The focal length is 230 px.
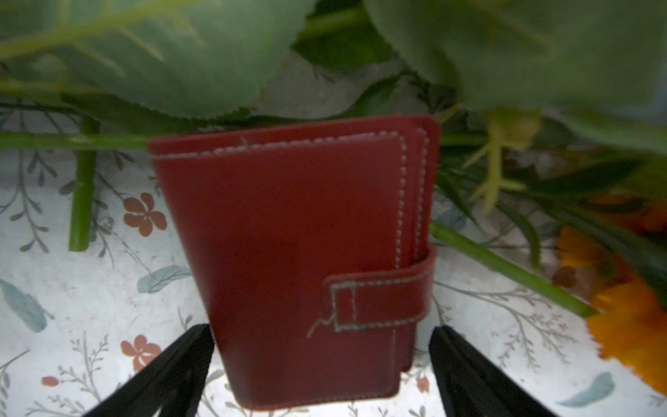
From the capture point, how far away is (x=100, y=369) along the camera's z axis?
0.113 metres

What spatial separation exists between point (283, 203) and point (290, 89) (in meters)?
0.053

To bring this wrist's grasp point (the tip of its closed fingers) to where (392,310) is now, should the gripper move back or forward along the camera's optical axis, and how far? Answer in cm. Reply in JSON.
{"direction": "back", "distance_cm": 2.0}

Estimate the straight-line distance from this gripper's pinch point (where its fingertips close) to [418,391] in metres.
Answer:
0.061

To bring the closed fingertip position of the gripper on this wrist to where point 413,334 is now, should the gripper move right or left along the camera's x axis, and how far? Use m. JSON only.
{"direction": "right", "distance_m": 0.032}

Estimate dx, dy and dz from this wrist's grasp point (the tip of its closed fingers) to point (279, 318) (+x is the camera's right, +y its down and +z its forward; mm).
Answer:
(-15, -16, -18)

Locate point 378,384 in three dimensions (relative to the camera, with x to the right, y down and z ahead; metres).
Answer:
(0.021, 0.065, 0.090)

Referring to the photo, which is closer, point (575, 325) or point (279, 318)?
point (279, 318)

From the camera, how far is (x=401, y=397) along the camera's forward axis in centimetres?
11.6

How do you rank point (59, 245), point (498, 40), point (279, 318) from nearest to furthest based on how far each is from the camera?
point (498, 40)
point (279, 318)
point (59, 245)

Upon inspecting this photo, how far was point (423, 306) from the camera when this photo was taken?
77 mm

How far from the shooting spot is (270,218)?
0.065 meters

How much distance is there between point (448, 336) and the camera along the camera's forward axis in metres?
0.083

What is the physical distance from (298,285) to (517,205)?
0.098 metres

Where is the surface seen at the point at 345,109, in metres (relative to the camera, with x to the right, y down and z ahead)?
(0.009, -0.036, 0.095)

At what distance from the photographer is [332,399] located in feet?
0.302

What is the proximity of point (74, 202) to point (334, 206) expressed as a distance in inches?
4.15

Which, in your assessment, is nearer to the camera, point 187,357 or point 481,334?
point 187,357

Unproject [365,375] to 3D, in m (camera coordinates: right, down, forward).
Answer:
(0.016, 0.060, 0.088)

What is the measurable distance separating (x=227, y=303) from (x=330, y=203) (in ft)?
0.151

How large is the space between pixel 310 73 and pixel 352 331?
91 millimetres

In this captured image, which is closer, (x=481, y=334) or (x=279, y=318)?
(x=279, y=318)

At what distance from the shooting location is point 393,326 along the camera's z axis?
7.9cm

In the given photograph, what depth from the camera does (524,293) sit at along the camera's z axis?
0.108m

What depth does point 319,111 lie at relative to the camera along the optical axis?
0.095 metres

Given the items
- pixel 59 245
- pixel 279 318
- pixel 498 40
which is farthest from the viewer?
pixel 59 245

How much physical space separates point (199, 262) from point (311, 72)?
7.6cm
